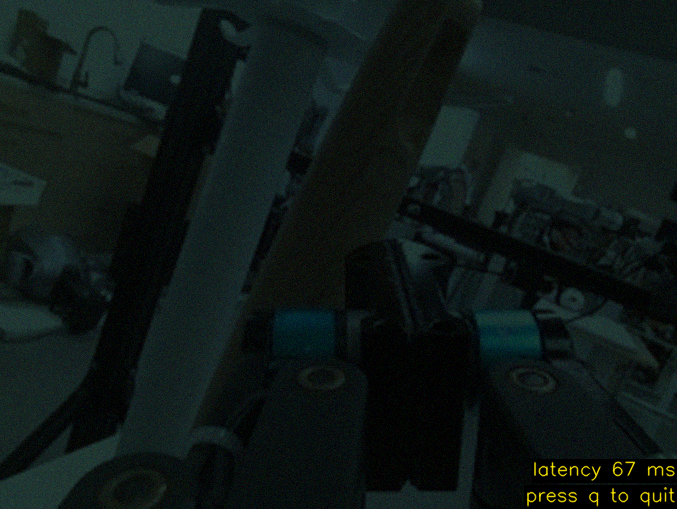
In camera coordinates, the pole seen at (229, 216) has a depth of 0.15 m.
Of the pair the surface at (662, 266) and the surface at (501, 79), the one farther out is the surface at (501, 79).
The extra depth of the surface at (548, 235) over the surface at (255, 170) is 3.18 m.
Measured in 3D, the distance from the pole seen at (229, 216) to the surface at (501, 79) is 5.77 m.
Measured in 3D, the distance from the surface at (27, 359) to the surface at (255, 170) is 2.10 m.
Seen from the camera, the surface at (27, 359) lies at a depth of 1.93 m.
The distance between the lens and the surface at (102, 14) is 3.32 m.
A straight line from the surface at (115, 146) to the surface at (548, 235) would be 2.52 m long.
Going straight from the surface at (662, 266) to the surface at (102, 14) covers 3.41 m.
